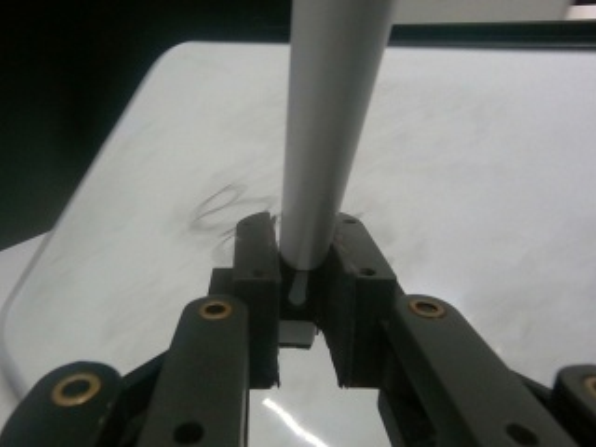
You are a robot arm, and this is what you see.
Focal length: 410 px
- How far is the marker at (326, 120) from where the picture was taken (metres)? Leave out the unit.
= 0.060
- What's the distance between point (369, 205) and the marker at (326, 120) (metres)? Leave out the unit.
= 0.139
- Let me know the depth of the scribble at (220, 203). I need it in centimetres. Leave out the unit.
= 24.3
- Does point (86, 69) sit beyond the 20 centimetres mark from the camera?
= yep
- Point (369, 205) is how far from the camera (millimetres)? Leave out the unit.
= 196
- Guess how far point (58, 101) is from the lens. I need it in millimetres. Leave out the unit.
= 415
